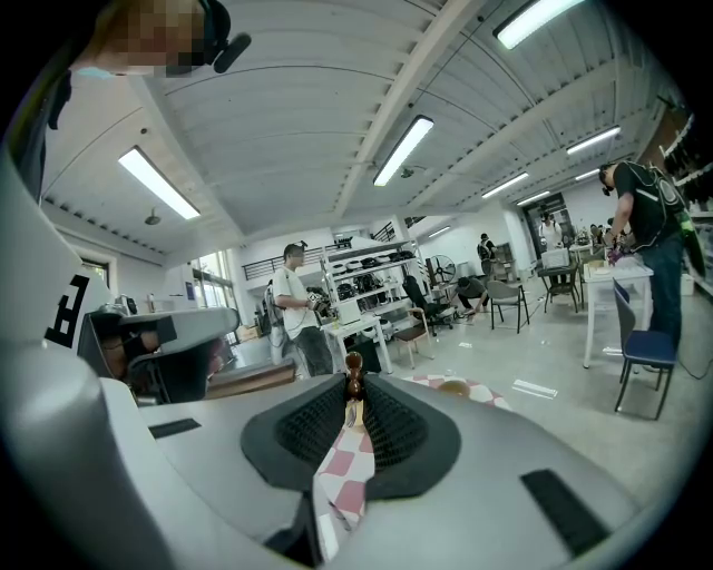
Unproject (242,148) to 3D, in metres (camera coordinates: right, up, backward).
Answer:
(-1.188, 1.428, -1.227)

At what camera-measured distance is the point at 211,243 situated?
2.528 metres

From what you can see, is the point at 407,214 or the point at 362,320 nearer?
the point at 362,320

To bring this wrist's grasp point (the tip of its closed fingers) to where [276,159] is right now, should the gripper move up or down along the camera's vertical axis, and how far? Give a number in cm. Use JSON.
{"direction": "up", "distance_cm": 154.9}

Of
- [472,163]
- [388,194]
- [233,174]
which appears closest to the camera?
[233,174]

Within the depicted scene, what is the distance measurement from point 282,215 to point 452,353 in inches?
141.65

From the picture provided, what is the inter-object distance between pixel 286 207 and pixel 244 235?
0.994m

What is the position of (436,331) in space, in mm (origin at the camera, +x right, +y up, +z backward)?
(1459, -827, -2890)

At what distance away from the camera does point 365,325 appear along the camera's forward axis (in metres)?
1.928

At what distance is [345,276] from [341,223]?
4.484 ft

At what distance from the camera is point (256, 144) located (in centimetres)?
125.6

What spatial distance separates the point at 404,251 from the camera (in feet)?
11.088

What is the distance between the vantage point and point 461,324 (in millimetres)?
2769

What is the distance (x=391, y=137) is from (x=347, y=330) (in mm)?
2450

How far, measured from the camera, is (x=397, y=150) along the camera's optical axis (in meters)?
1.531

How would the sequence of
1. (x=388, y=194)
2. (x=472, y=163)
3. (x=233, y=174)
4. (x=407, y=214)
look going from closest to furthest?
1. (x=233, y=174)
2. (x=472, y=163)
3. (x=388, y=194)
4. (x=407, y=214)

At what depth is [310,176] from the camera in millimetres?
2084

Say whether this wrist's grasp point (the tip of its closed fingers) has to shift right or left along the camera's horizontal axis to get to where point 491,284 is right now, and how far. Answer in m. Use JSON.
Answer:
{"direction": "right", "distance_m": 1.838}

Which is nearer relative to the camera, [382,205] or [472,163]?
[472,163]

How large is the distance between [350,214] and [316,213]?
29.32 inches

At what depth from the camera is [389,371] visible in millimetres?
1983

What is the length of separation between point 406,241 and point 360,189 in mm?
1365

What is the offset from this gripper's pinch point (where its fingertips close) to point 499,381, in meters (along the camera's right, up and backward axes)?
(1.343, -0.838, -1.059)

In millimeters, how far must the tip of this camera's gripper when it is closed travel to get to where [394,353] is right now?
2713

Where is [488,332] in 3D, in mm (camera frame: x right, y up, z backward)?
(1991, -694, -2122)

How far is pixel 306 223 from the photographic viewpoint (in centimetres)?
319.1

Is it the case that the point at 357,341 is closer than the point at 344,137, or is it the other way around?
the point at 344,137
